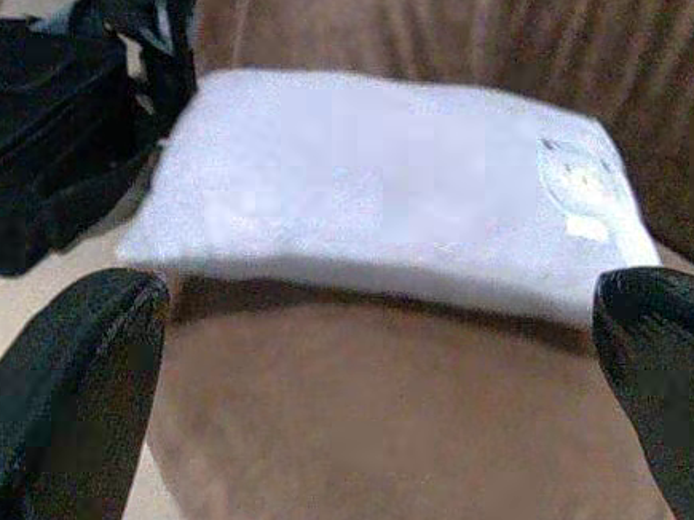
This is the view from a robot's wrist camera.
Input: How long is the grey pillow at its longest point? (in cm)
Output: 38.4 centimetres
